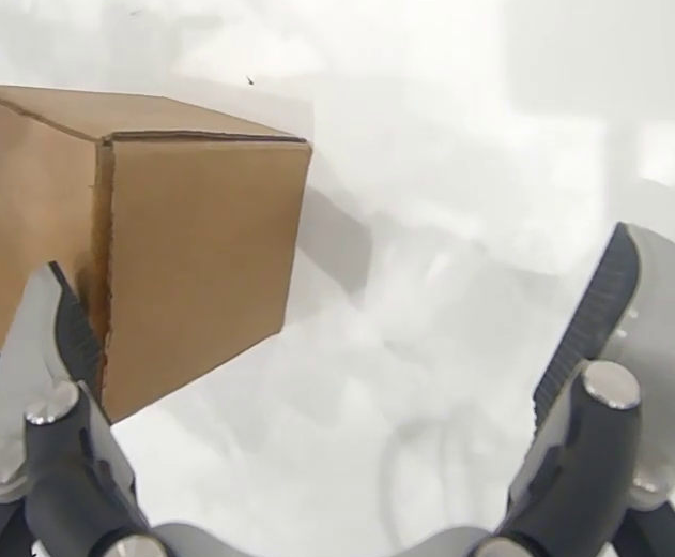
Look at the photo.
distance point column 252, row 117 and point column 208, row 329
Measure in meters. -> 0.079 m
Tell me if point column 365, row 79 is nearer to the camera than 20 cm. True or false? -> true
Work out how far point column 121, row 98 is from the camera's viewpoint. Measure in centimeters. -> 16.0 cm
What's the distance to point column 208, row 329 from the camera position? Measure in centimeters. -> 15.1 cm
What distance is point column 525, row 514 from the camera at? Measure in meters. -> 0.066 m
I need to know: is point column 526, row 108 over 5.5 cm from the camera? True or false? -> true
